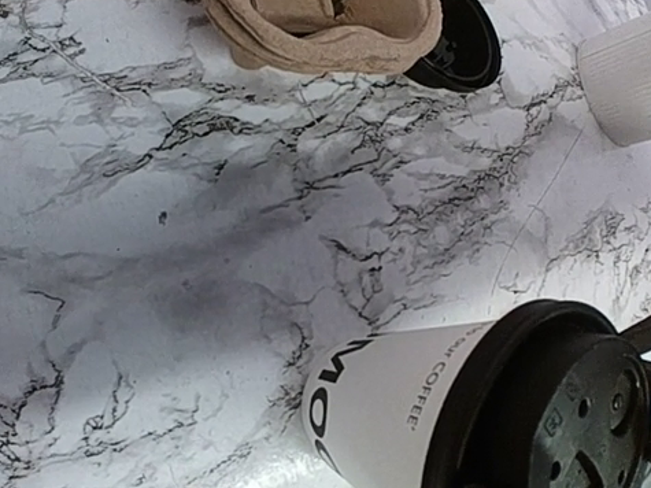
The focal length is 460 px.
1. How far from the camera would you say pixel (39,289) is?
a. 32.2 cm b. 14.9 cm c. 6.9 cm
b
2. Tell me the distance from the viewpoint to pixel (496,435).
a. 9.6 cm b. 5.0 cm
a
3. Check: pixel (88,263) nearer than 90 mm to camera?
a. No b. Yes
a
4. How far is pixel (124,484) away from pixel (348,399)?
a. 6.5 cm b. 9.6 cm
b
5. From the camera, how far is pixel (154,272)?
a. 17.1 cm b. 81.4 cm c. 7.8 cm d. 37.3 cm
a
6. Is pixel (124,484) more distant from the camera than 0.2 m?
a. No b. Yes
a
